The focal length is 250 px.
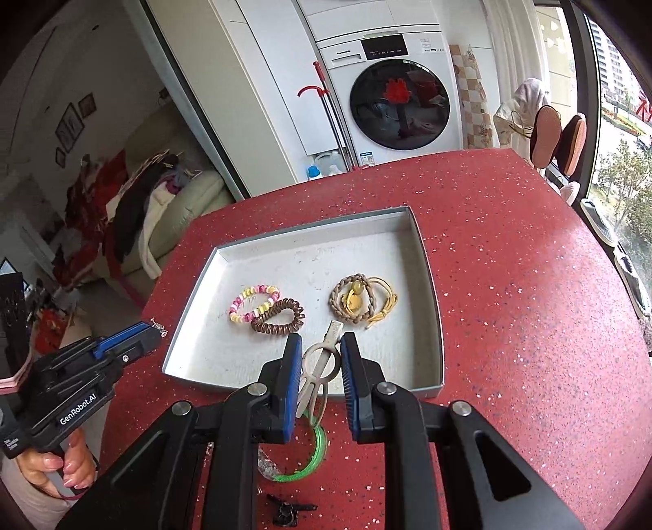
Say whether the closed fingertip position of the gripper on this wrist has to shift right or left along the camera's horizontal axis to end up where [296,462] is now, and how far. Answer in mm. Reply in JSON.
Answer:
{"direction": "left", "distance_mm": 20}

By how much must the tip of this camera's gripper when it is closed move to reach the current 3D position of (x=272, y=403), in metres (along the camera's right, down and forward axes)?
(-0.016, 0.003, -0.058)

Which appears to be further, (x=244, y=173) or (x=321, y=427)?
(x=244, y=173)

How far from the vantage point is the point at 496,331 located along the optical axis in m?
0.183

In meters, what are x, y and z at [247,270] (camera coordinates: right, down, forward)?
(-0.104, -0.012, 0.353)

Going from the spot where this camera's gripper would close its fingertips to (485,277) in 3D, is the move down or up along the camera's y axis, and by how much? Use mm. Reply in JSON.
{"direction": "up", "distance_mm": 38}

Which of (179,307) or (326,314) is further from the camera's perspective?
(179,307)

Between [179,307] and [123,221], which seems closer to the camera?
[179,307]

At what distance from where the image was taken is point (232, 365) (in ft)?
0.833

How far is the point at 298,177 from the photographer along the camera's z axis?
1122mm

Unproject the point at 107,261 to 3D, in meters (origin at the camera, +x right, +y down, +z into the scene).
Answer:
(-1.148, -0.092, 0.997)

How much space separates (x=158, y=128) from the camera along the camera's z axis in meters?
1.157

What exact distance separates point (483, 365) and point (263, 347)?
0.216 metres

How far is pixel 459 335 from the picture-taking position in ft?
0.647

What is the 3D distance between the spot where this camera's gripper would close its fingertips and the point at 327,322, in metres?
0.122

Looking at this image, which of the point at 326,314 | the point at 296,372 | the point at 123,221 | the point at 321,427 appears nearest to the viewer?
the point at 296,372

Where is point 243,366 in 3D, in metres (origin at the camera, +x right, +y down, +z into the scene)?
(-0.081, 0.094, 0.249)

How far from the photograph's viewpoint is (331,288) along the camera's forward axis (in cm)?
27.8

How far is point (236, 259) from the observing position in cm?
37.7

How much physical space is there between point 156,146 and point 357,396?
1.794m

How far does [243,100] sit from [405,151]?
2.721 feet

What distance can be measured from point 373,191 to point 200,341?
34.1 centimetres

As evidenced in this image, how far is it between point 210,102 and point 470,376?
3.887 feet

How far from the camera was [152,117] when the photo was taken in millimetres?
1132

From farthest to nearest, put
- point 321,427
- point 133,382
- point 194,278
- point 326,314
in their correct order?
1. point 194,278
2. point 133,382
3. point 326,314
4. point 321,427

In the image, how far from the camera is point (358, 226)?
308 mm

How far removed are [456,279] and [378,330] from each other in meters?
0.100
